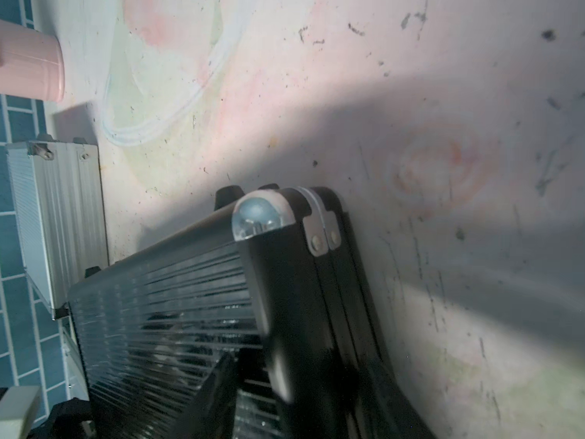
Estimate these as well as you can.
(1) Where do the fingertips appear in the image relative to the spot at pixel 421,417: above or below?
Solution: Above.
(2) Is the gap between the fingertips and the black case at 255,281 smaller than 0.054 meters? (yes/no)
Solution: Yes.
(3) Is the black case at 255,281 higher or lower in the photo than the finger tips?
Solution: Higher.
